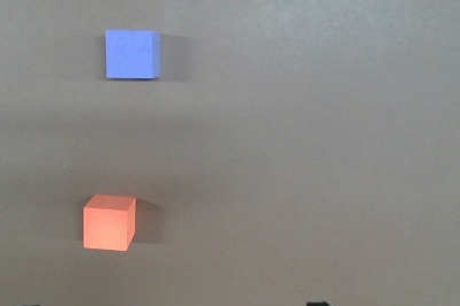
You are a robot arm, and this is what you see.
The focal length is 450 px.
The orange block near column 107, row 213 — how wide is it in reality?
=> about 72 millimeters
